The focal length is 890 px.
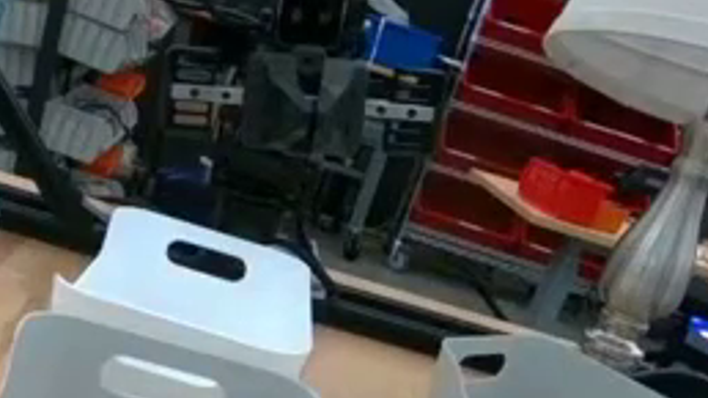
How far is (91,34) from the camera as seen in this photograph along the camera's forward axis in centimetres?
246.3

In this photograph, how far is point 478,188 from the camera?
3.976 metres

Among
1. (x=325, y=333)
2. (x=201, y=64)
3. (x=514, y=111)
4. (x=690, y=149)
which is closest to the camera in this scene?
(x=201, y=64)

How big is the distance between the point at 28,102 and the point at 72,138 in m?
0.173

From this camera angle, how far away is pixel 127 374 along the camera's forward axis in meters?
0.393

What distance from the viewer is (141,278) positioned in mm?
533

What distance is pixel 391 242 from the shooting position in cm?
402.5

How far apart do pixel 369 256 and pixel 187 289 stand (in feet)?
11.539

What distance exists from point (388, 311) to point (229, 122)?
10.43 inches

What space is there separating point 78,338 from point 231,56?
274mm

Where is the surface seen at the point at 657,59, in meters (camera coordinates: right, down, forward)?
(0.199, -0.091, 0.652)

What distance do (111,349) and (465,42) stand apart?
12.145 ft

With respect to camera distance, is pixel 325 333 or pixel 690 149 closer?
pixel 690 149

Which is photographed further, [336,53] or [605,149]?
[605,149]

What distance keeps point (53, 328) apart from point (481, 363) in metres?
0.326

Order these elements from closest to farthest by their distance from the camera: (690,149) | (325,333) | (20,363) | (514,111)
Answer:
(20,363)
(690,149)
(325,333)
(514,111)

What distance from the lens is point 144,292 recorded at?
1.700 feet

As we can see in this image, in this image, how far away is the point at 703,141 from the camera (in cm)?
65.3

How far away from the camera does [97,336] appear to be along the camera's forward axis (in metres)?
0.387

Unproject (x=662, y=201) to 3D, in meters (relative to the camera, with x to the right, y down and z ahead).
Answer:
(0.213, 0.005, 0.668)

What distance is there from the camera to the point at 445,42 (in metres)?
4.079

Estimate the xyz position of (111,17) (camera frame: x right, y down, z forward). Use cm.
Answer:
(-66.9, -49.5, 244.9)
